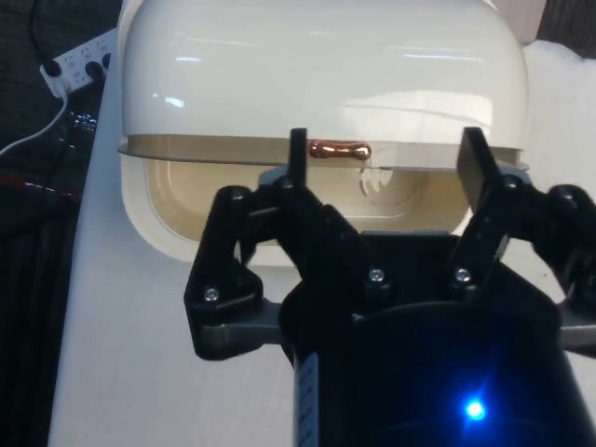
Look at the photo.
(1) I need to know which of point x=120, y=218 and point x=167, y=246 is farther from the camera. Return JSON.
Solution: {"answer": "point x=120, y=218"}
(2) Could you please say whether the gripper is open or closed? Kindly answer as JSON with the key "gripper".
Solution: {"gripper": "open"}
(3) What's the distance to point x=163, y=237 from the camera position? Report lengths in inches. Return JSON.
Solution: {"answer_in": 20.4}
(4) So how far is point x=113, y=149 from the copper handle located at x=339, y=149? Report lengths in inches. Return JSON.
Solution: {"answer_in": 14.1}
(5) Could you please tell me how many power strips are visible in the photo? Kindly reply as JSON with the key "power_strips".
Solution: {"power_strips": 1}
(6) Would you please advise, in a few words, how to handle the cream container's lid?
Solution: Lift it gently by its handle.
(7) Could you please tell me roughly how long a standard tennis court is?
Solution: A standard tennis court is about 23.8 metres (78 feet) long.
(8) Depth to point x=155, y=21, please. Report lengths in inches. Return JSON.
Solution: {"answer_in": 15.4}
